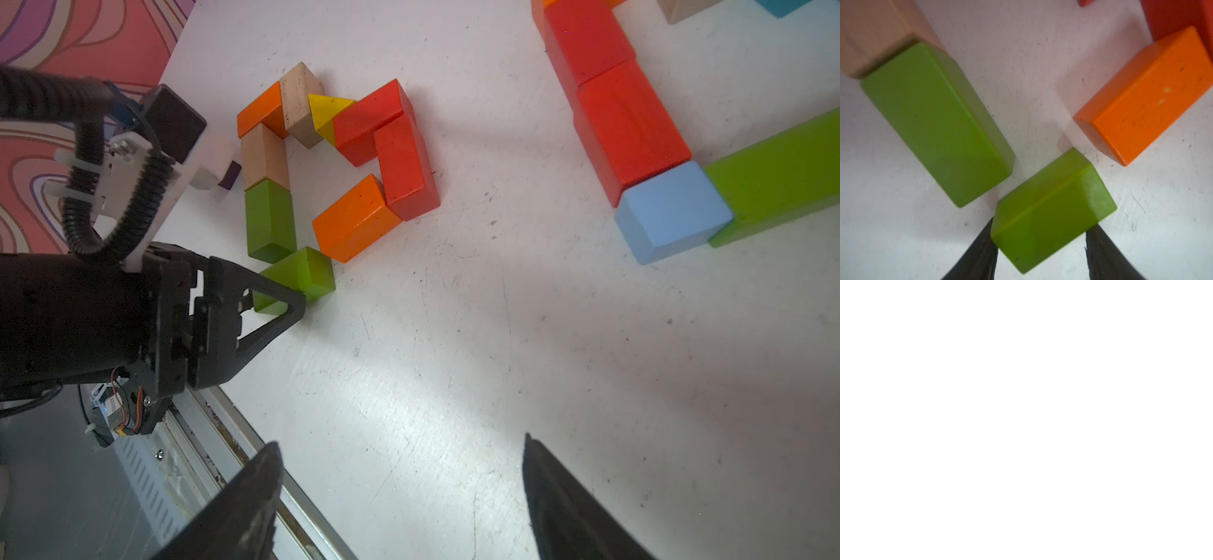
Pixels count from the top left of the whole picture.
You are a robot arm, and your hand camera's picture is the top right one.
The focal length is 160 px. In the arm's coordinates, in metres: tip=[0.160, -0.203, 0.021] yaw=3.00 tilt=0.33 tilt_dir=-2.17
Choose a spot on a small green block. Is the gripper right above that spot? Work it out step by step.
Small green block: at (1053, 210)
Spot straight below the gripper: (1040, 226)
Gap right in the picture ≈ 0.004 m
Gap up in the picture ≈ 0.019 m
Picture right, in the arm's axes = (cos(yaw), sin(yaw)) = (cos(3.00), sin(3.00)) = (-0.990, 0.141)
Picture up, in the arm's axes = (-sin(yaw), cos(yaw)) = (-0.141, -0.990)
Move = gap right × picture right + gap up × picture up = 0.004 × (-0.990, 0.141) + 0.019 × (-0.141, -0.990) = (-0.007, -0.018) m
Target = tip + move = (0.160, -0.203) + (-0.007, -0.018) = (0.153, -0.221) m
Distance to move = √((-0.007)² + (-0.018)²) = 0.019 m
Lined up (within 0.02 m)? 0.019 < 0.02, so yes
